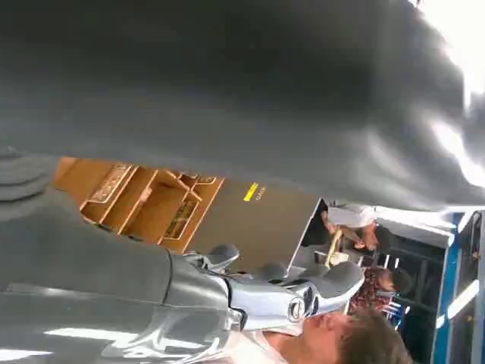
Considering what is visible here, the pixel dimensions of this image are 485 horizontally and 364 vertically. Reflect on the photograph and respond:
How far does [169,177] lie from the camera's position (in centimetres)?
43.9

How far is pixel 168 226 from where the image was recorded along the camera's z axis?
42.4cm

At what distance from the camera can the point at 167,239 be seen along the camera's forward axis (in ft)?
1.370

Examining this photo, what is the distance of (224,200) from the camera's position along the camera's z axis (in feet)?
2.176

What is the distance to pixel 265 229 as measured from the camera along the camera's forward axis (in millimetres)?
571

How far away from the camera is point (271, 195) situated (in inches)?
24.56

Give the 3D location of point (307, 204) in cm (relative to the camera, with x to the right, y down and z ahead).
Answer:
(11.6, 4.0, 57.5)

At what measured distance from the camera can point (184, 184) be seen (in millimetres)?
441

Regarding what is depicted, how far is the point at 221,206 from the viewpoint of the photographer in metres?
0.656

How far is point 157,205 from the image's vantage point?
0.449 metres
